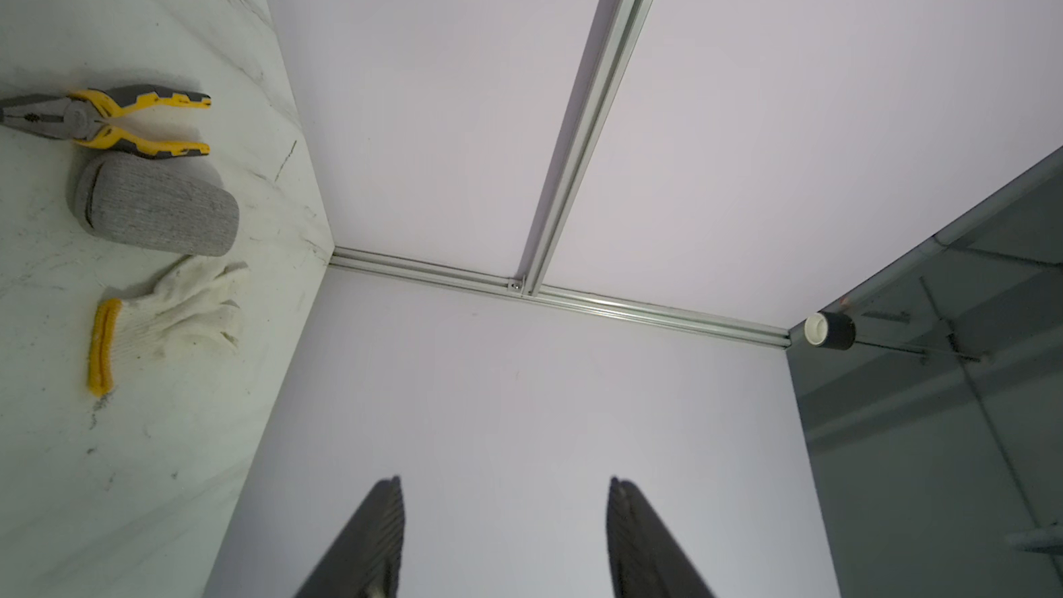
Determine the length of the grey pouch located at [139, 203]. ~13.9 centimetres
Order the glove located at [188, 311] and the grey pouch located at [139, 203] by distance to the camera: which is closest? The grey pouch
